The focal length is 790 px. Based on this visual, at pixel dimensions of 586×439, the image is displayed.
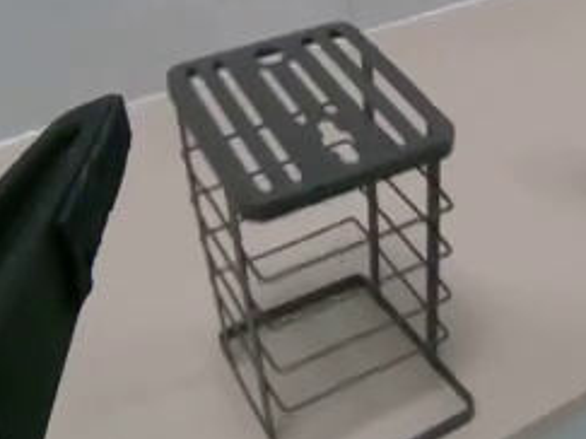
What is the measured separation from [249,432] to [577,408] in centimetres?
20.6

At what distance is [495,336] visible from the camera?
54.5 centimetres

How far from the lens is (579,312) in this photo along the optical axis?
552 millimetres

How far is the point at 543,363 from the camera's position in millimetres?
518

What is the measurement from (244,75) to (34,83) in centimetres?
51.7

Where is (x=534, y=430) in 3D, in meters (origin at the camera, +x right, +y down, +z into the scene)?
(0.148, 0.128, 0.480)

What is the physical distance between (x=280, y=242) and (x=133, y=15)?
0.344 metres

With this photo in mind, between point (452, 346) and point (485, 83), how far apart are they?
1.314 ft

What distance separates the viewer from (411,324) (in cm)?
56.5

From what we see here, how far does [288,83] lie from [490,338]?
24.6cm

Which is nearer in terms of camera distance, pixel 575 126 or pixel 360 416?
pixel 360 416

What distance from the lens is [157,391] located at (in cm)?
54.9

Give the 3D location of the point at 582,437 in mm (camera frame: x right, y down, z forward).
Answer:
(194, 145, 522)

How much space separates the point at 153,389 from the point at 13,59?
445mm

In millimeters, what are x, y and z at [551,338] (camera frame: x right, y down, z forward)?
(177, 81, 534)

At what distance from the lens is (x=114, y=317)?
624 millimetres

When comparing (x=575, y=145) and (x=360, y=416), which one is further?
(x=575, y=145)

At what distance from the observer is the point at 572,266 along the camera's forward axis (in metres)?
0.593

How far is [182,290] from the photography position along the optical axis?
63.9 centimetres

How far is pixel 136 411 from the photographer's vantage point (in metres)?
0.539
